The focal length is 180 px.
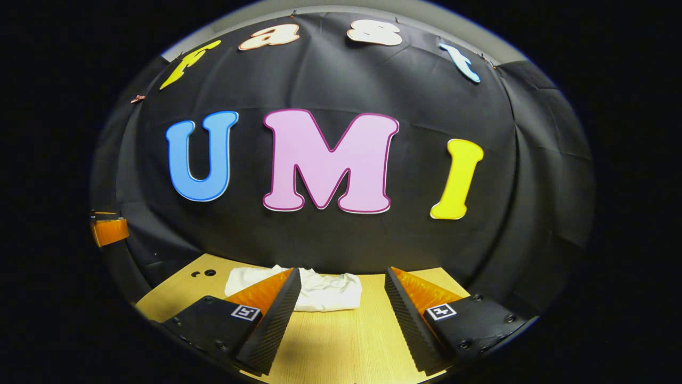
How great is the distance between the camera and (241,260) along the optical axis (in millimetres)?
562

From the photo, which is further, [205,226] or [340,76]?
[205,226]

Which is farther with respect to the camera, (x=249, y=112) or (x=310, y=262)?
(x=310, y=262)

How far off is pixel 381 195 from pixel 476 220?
44.5 centimetres

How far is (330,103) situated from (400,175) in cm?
29.8

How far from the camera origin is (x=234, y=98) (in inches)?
14.61

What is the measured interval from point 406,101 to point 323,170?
339 mm

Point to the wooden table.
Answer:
(341, 347)

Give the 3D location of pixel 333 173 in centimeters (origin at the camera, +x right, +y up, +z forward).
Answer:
(-2.1, 6.7, 43.7)

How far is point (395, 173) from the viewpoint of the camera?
17.97 inches

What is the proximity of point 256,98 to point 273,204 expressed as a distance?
0.367m

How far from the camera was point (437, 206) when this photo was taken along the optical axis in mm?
492

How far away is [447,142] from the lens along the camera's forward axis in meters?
0.445

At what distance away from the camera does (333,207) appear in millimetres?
467

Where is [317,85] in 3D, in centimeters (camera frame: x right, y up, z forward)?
(-6.7, 34.8, 37.7)

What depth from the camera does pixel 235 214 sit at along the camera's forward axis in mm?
478

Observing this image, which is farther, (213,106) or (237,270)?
(237,270)

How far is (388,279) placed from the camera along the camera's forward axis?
121mm
